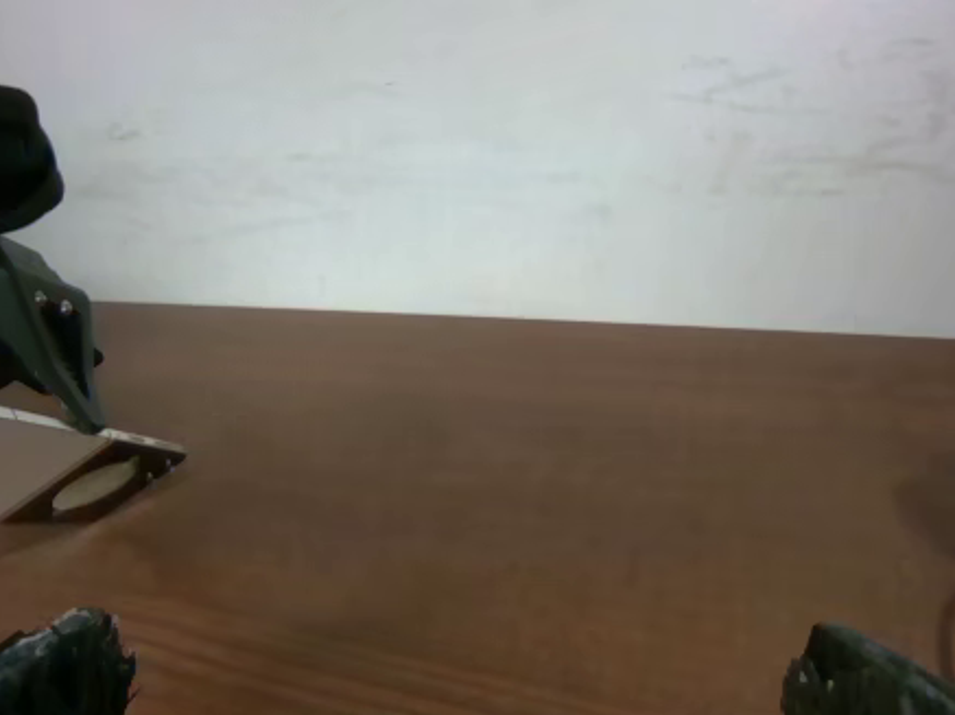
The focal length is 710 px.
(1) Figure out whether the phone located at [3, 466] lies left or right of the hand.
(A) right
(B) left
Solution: (B)
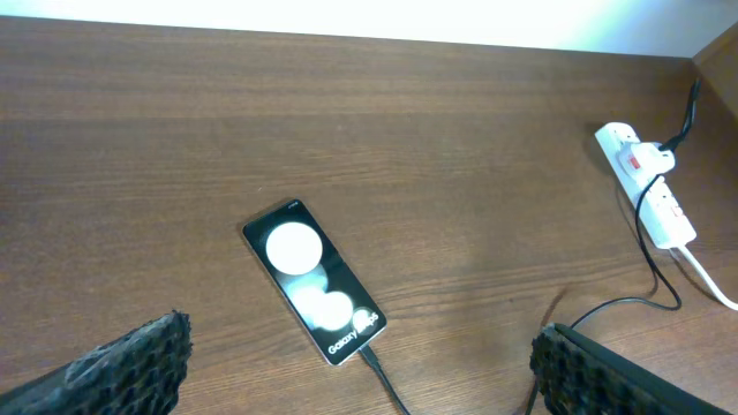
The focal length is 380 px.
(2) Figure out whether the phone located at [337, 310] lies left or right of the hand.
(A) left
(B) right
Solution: (A)
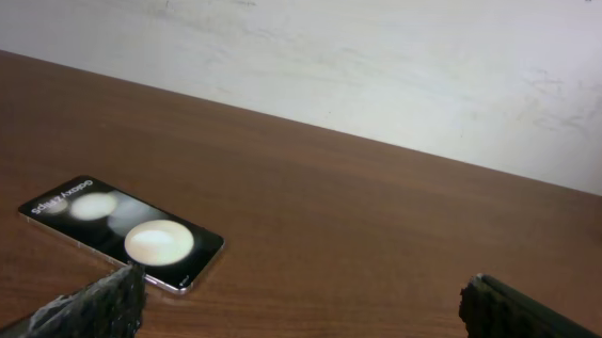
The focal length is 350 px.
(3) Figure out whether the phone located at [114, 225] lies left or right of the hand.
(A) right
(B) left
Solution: (B)
